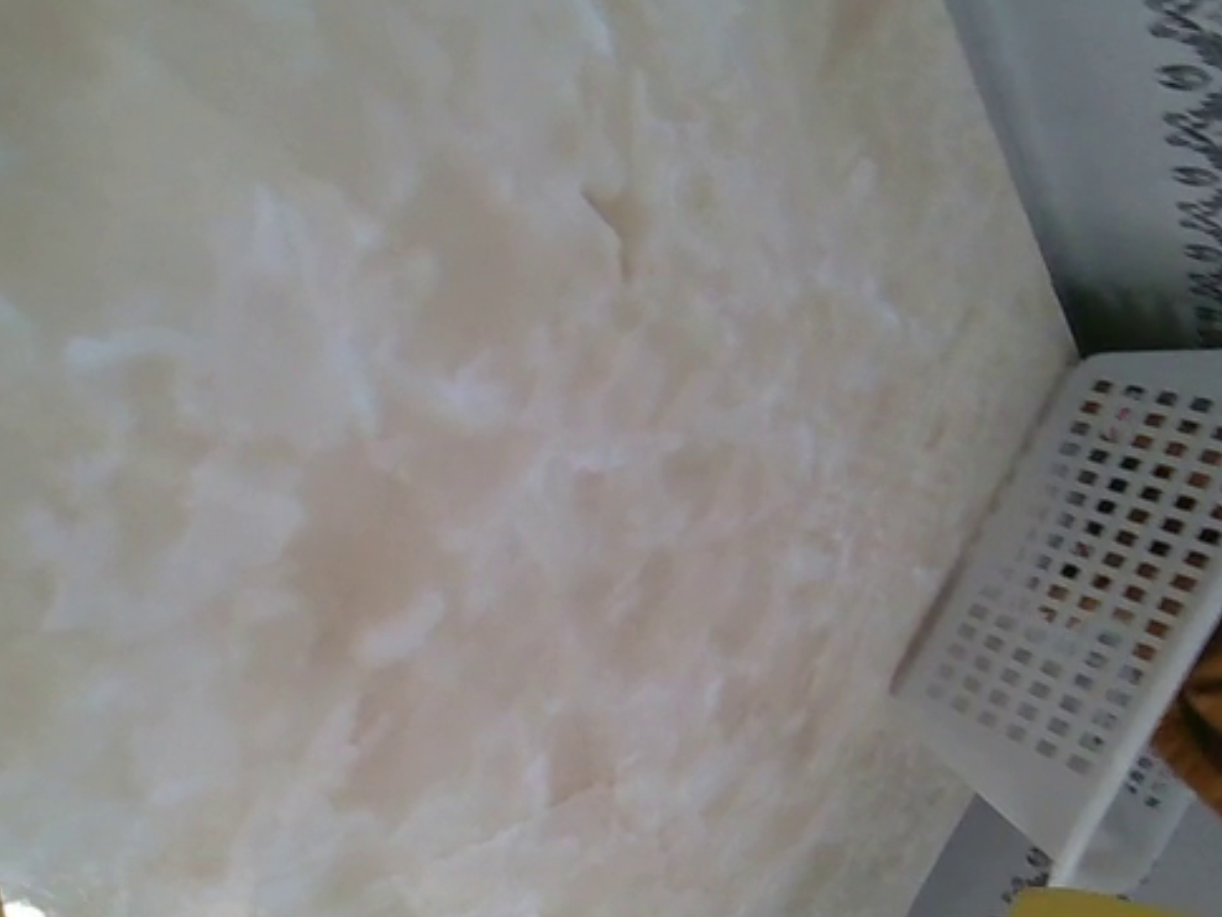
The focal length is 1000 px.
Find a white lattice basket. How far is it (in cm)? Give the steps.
Position in the image: (1160, 469)
Endpoints: (1014, 822), (1183, 352)
Span in the image = √((1183 − 1014)² + (822 − 352)²) = 499 px
Real span ≈ 21.3 cm
Depth = focal length × real span ÷ span in the image = 1000 × 21.3 ÷ 499 = 42.7 cm
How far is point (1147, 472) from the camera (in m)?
0.410
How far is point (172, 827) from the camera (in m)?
0.210
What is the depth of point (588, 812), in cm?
32.9
